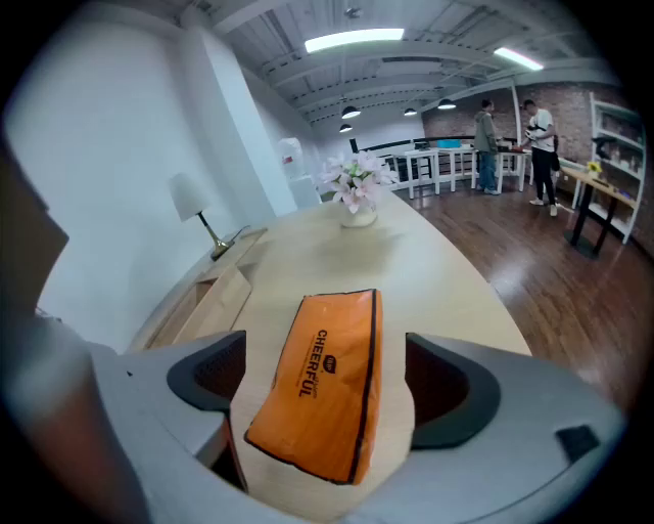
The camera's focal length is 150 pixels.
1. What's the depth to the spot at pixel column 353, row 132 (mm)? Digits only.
3980
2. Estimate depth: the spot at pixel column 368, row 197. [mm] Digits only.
323
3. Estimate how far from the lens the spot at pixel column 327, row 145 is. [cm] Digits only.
434.2
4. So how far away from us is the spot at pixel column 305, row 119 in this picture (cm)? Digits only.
392.3
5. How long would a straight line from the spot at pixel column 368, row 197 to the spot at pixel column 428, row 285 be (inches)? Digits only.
8.7
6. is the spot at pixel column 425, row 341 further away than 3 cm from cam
yes
